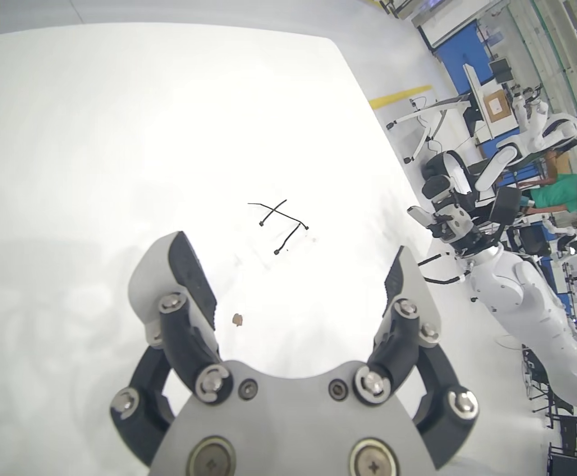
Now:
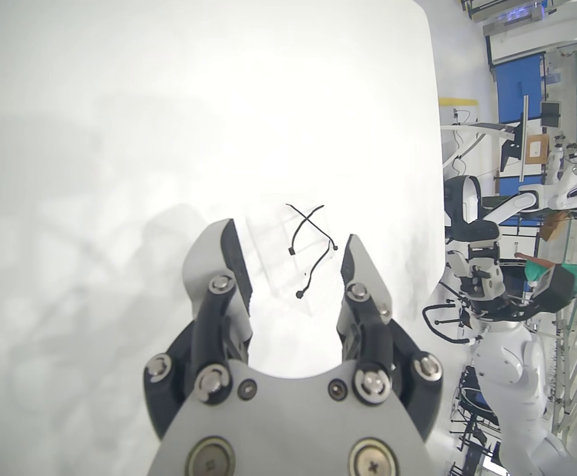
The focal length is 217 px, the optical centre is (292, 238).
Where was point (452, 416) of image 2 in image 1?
[529, 394]
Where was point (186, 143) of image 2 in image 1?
[178, 179]
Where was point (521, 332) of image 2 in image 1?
[506, 257]
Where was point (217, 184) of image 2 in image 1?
[203, 199]
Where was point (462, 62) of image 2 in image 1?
[403, 58]
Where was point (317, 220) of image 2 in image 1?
[284, 210]
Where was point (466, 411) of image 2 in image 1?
[542, 384]
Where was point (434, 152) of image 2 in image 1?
[377, 139]
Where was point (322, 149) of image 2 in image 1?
[272, 162]
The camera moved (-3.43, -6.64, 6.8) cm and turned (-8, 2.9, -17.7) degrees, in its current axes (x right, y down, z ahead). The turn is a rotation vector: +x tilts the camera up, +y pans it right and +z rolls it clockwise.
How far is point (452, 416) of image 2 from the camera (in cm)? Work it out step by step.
In image 1: (529, 394)
Lens distortion: too large to triangulate
Estimated depth ≈ 395.3 cm
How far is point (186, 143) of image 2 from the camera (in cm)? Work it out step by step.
In image 1: (178, 179)
Lens distortion: small
Without the rotation = (178, 179) rotated by (8, -2.9, 17.7) degrees = (187, 106)
Shift in y = 106 − 143 = -37 px
Pixels from centre = 106 − 238 = -132 px
Depth = (focal length × move down − pixels from centre × move ahead) / shift = (217 × (-6.64) − (-132) × 6.8) / (-37) = (-1440.88 − (-897.6)) / (-37) = -543.28 / (-37) = 14.7 cm
